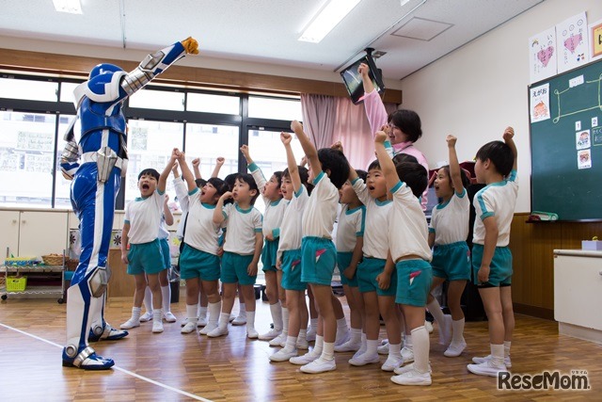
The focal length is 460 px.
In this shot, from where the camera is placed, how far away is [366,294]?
2424mm

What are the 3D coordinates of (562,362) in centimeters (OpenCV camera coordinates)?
(145, 90, 257)

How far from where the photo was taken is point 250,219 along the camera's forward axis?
3.14m

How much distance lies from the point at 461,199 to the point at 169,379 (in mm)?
1801

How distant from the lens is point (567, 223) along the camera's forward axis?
3.88 m

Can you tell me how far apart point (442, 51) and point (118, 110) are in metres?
4.23

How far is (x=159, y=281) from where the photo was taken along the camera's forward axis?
3.47 meters

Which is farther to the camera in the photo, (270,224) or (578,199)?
(578,199)

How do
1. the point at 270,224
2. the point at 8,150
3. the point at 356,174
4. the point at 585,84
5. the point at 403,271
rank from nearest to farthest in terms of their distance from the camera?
the point at 403,271, the point at 356,174, the point at 270,224, the point at 585,84, the point at 8,150

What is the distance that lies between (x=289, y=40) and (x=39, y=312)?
3.78 meters

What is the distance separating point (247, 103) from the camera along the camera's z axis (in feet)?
20.9

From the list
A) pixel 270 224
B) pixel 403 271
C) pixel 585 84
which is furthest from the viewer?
pixel 585 84

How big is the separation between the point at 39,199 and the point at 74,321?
4056 mm

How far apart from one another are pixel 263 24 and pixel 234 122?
5.50 feet

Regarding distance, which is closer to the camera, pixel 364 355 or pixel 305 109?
pixel 364 355

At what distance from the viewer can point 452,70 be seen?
559cm

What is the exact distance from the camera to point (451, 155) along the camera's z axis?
8.26 ft

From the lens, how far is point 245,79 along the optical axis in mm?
6055

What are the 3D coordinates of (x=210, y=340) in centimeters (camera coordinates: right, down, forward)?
(-58, 89, 298)

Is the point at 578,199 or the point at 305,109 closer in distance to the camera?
the point at 578,199

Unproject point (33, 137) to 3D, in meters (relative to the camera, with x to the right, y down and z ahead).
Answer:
(-3.31, -0.78, 5.73)

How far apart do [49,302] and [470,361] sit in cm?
408

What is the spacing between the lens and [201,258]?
3.20m
